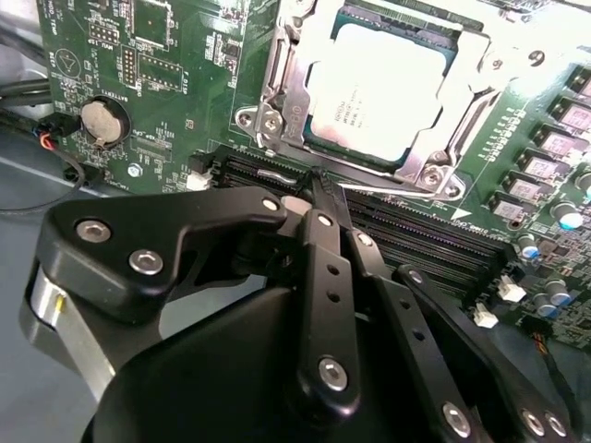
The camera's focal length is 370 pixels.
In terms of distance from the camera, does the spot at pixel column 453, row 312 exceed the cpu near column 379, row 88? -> no
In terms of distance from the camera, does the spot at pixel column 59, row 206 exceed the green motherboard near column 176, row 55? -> no
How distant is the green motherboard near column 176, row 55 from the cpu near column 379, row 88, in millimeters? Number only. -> 84
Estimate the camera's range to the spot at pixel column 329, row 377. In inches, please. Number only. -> 2.5
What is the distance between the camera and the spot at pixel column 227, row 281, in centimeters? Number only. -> 11.2
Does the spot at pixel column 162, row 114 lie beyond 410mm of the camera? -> no
